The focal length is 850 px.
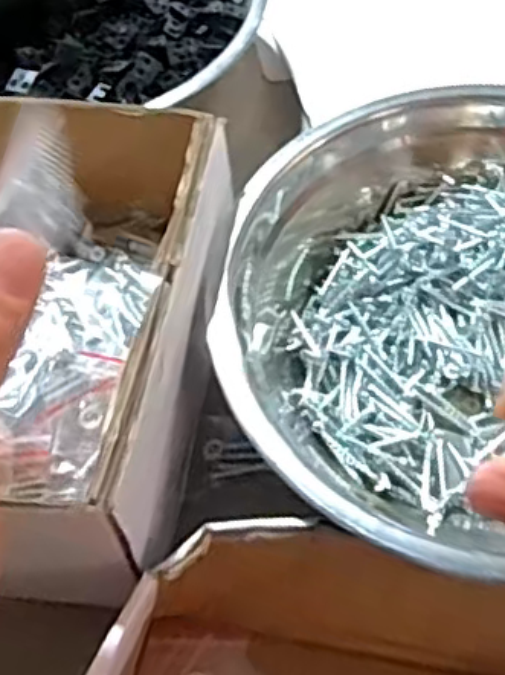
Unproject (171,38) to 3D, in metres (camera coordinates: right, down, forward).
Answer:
(-0.047, -0.171, 0.475)

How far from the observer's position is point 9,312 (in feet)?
0.666

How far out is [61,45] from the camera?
47.0 cm

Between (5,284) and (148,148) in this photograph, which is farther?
(148,148)

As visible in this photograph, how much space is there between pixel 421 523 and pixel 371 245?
5.47 inches

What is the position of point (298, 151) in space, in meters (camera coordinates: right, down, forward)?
(0.023, -0.093, 0.418)

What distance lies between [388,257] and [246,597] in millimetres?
171

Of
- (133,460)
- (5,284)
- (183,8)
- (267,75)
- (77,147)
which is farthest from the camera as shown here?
(267,75)

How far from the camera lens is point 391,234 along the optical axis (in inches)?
17.21

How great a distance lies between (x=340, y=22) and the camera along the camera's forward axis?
58.6 cm

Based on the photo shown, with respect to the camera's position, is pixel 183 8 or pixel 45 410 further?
pixel 183 8

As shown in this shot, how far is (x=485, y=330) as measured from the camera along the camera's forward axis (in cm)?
41.1

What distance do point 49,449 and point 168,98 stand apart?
0.632ft

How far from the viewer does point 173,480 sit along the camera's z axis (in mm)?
377

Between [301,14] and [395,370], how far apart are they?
0.310 m

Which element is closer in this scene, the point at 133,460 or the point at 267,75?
the point at 133,460

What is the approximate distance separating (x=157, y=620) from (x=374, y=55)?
0.384 meters

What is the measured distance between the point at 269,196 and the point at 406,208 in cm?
8.4

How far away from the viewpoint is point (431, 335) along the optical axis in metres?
0.415

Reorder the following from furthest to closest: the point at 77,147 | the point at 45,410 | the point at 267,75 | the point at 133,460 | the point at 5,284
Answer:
the point at 267,75
the point at 77,147
the point at 45,410
the point at 133,460
the point at 5,284

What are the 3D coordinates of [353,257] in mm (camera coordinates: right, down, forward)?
(52, -42, 436)

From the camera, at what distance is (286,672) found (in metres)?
0.355

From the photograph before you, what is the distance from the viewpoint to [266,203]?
0.406m
